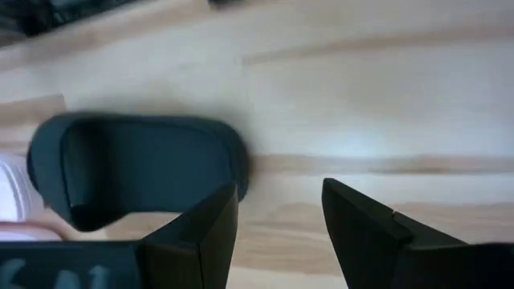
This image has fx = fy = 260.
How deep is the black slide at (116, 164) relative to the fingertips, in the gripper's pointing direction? 13.0 centimeters
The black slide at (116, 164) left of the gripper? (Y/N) Y
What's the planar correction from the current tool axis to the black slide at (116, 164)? 14.7 centimeters to the left / 4.6 centimeters down
